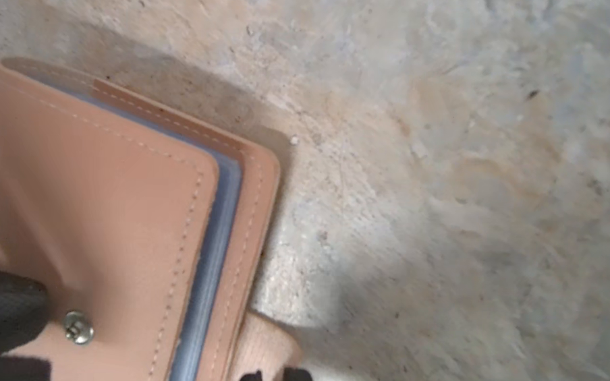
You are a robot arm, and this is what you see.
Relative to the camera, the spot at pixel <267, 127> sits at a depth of 10.9cm.
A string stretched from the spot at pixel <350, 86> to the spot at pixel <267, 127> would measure 2.2cm.
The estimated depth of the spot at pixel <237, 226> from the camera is 10.9cm.
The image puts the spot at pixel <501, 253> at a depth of 9.9cm.
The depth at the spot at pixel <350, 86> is 10.1cm.
